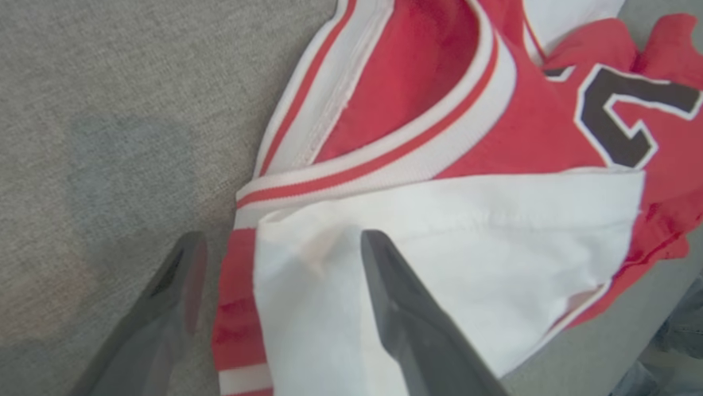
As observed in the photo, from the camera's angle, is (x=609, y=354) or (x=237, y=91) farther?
(x=609, y=354)

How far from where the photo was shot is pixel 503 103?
134 millimetres

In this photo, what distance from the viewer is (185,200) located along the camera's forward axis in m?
0.124

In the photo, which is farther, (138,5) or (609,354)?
(609,354)

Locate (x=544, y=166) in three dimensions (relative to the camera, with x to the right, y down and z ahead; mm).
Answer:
(62, -10, 137)

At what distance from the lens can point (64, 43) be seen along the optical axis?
10.7 cm

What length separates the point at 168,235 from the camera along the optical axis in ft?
0.395

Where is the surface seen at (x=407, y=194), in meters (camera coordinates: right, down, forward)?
(0.016, -0.001, 0.119)

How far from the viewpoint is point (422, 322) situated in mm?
75

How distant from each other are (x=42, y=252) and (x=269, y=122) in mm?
84

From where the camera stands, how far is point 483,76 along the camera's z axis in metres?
0.125

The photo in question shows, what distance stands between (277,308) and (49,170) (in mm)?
79

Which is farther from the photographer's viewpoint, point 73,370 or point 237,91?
point 237,91

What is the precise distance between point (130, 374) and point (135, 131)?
0.270 ft

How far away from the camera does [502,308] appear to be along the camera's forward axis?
137mm

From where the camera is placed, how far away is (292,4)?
0.149 m

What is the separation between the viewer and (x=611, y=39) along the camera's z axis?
0.209m

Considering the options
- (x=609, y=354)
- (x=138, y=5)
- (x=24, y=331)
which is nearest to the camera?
(x=24, y=331)

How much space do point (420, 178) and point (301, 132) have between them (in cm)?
4.0

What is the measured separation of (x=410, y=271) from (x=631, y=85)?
0.146m

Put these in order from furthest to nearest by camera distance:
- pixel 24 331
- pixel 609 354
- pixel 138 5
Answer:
pixel 609 354 → pixel 138 5 → pixel 24 331

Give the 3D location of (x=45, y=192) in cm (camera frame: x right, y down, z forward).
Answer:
(-9.0, -0.2, 10.2)

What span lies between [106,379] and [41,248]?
0.068 m
